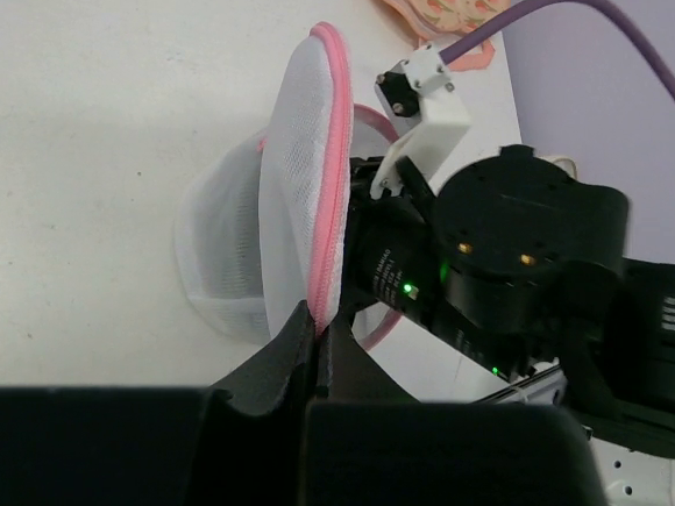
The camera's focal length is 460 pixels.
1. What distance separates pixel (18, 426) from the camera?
~0.032 meters
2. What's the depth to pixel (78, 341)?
~0.323 meters
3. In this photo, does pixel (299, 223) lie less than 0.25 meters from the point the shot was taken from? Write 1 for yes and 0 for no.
1
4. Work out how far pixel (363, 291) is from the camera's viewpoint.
~0.281 meters
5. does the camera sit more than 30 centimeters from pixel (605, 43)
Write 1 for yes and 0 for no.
1
